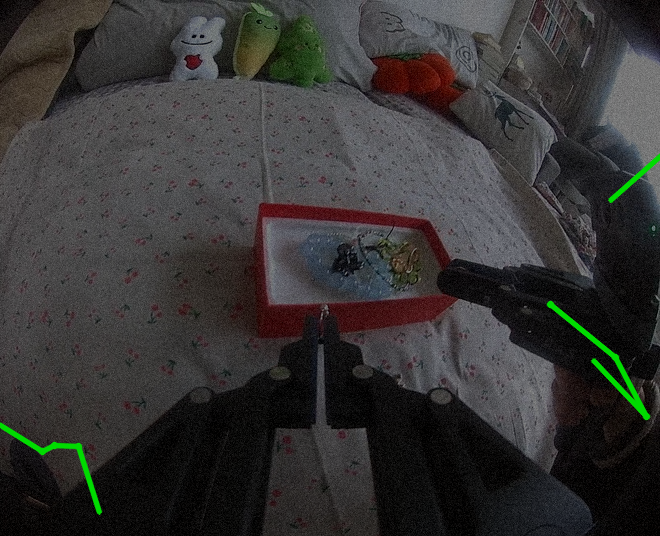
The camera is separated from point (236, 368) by 166 mm.
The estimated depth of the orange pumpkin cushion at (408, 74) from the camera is 633 mm.
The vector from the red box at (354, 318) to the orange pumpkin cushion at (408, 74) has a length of 836 mm.
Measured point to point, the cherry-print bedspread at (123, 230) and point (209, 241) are 99 mm apart.
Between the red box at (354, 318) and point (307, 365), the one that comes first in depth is point (307, 365).
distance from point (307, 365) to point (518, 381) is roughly 299 mm
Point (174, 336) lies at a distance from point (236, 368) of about 53 mm.
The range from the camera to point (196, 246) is 213 mm.
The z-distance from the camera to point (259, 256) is 186 mm.
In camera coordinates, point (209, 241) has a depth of 220 mm.
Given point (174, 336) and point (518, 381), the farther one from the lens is point (518, 381).
